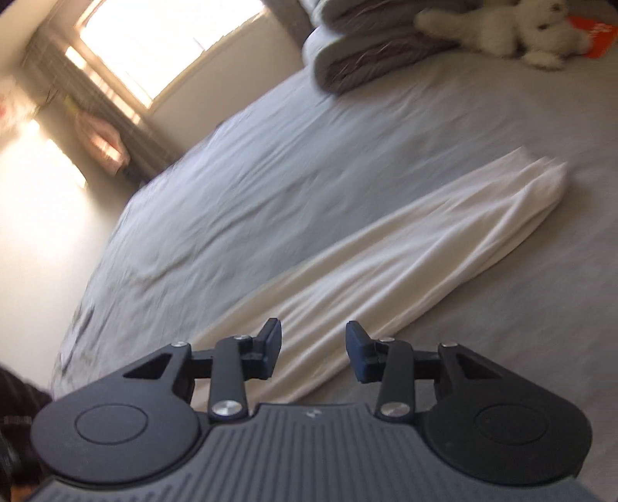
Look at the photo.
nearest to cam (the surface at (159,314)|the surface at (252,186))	surface at (159,314)
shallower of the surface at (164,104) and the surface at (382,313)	surface at (382,313)
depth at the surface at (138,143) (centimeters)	213.0
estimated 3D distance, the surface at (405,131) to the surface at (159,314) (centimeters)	46.9
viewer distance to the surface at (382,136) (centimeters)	37.0
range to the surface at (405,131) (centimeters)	34.7
